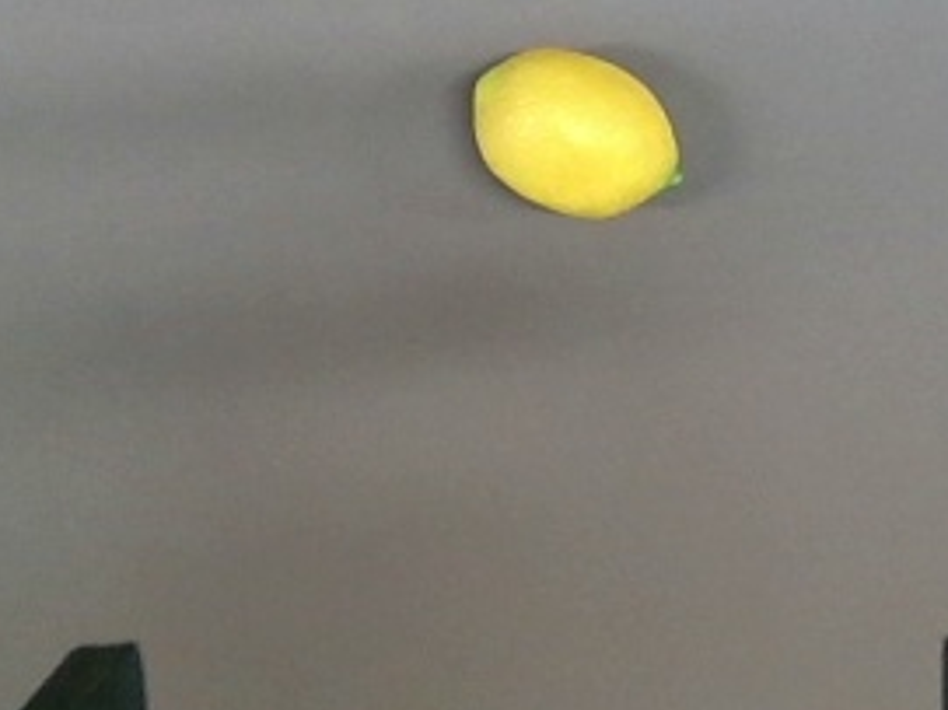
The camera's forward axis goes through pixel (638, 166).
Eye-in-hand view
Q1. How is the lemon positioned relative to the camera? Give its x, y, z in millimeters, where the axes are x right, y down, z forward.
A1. -26, -15, 530

